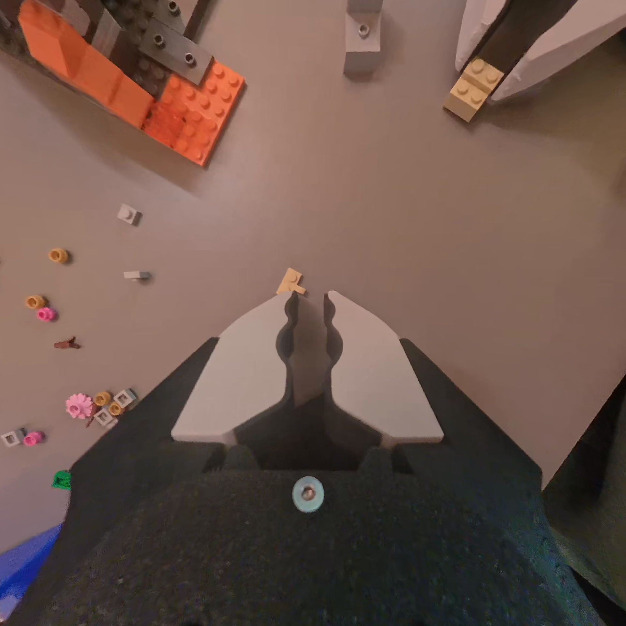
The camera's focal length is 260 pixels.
<question>How far from the camera would you say the spot at (609, 75) is (millimeters)? Number only.</question>
<answer>137</answer>
<question>I'd like to know how much farther the spot at (581, 569) is than the spot at (138, 200) from where the camera is. (in millimeters) Number only.</question>
<answer>29</answer>
<question>camera to the spot at (91, 410) distance pls
(in millimeters) Number only.</question>
<answer>152</answer>
<question>Give me the depth of the spot at (130, 109). (in millimeters) Number only.</question>
<answer>124</answer>
